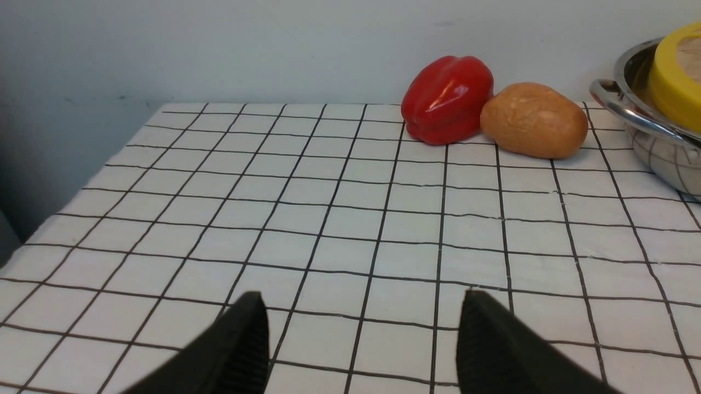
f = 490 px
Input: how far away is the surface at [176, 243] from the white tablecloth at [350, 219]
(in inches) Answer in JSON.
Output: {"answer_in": 5.4}
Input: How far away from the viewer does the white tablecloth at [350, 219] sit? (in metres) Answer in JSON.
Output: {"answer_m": 0.401}
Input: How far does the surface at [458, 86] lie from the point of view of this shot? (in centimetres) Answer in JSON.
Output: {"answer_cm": 46.0}
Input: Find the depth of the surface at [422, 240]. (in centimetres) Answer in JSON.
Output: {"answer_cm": 37.5}
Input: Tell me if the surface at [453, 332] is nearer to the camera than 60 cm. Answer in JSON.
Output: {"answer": true}
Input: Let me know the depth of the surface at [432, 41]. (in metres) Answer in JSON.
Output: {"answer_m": 0.528}
